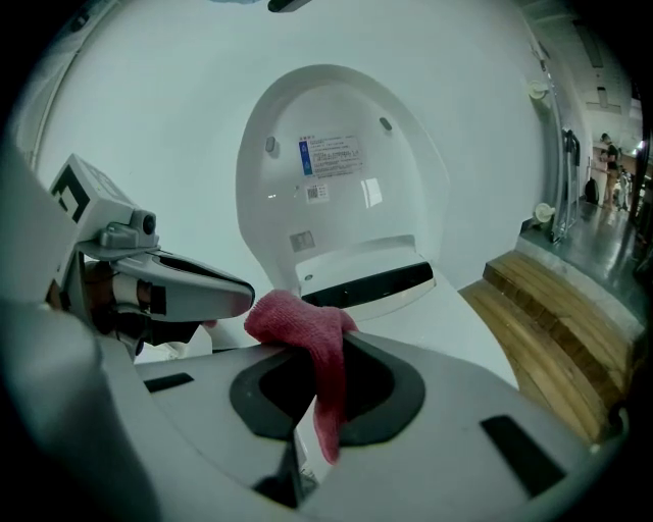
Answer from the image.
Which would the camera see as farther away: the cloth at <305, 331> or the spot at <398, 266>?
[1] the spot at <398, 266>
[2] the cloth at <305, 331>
1

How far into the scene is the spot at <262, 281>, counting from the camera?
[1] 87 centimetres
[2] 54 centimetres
2

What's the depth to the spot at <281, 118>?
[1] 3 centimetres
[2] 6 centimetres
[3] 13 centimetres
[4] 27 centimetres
4

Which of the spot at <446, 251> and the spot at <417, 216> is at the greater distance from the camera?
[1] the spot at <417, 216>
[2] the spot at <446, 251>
2

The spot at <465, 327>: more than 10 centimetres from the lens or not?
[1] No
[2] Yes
2

